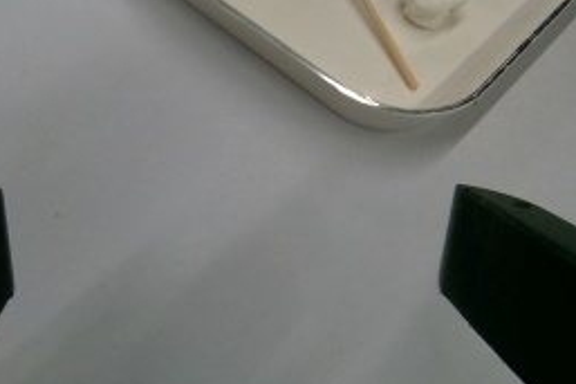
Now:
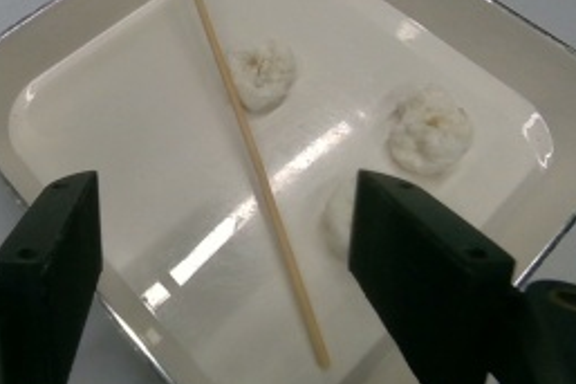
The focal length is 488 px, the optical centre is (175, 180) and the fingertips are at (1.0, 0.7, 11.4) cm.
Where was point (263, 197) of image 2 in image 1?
out of view
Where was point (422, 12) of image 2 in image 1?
out of view
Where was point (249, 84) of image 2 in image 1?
out of view
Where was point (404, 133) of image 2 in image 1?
out of view
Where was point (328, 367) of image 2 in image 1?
[416, 87]
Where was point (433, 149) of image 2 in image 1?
out of view
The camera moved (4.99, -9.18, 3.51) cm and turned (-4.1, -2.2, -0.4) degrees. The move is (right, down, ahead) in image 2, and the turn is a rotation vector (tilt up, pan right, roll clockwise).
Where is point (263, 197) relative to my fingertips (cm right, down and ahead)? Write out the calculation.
Same point in image 1: out of view, so can't triangulate
Depth by eye ~ 14.6 cm
Right of the camera = (x - centre x) * depth / focal length = (263 - 175) * 14.6 / 488 = 2.6 cm
Down from the camera = (y - centre y) * depth / focal length = (197 - 180) * 14.6 / 488 = 0.5 cm
From the fingertips = (right, down, depth) - fingertips = (2.6, 0.5, 14.6) - (1.0, 0.7, 11.4) = (1.6, -0.2, 3.2) cm
Would closing now pinch that exact spot? no
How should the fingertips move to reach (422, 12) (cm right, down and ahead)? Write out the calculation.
Same point in image 1: out of view, so can't triangulate
Depth by eye ~ 16.9 cm
Right of the camera = (x - centre x) * depth / focal length = (422 - 175) * 16.9 / 488 = 8.6 cm
Down from the camera = (y - centre y) * depth / focal length = (12 - 180) * 16.9 / 488 = -5.8 cm
From the fingertips = (right, down, depth) - fingertips = (8.6, -5.8, 16.9) - (1.0, 0.7, 11.4) = (7.6, -6.5, 5.5) cm
Would closing now pinch that exact spot? no
